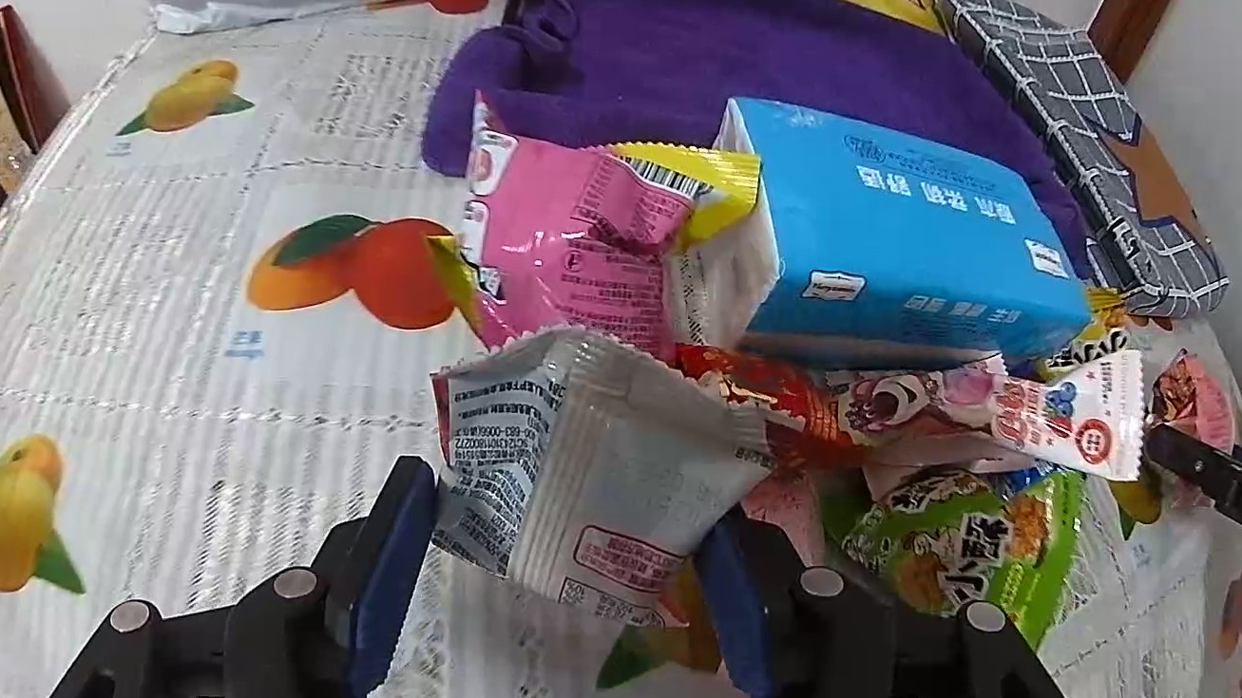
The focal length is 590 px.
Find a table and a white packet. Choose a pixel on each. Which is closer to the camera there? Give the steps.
Table: at (122, 327), depth ≈ 18.4 cm
White packet: at (594, 469), depth ≈ 9.6 cm
Comparison: 9.6 < 18.4
Answer: white packet
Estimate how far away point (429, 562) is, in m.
0.152
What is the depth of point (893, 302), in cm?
16.0
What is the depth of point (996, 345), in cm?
17.6
